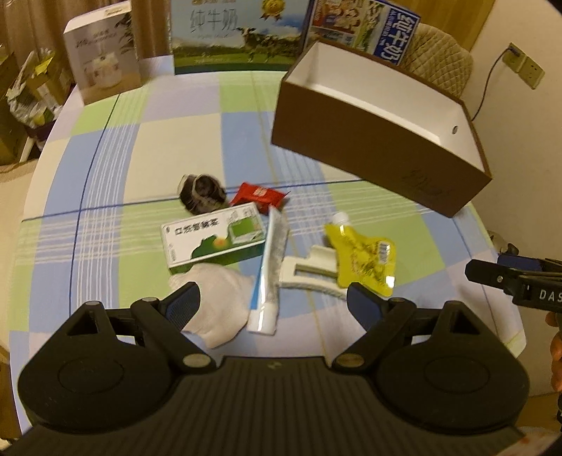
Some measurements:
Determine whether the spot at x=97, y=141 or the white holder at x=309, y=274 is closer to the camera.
the white holder at x=309, y=274
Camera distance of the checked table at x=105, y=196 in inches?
12.4 inches
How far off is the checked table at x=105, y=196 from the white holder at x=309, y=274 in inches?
11.7 inches
